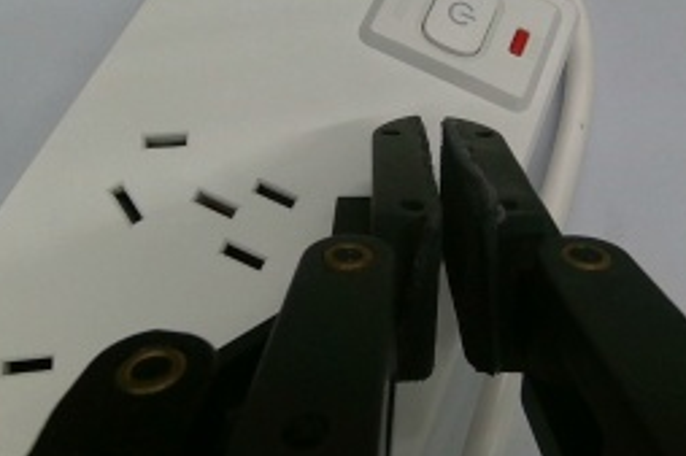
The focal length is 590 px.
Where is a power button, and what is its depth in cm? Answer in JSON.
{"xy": [465, 6], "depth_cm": 12.5}
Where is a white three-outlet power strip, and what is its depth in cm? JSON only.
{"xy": [322, 25], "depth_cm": 12.3}
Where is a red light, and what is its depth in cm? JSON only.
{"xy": [519, 36], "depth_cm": 12.6}
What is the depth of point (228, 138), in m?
0.112
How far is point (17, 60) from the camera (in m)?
0.137
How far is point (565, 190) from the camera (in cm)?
13.4
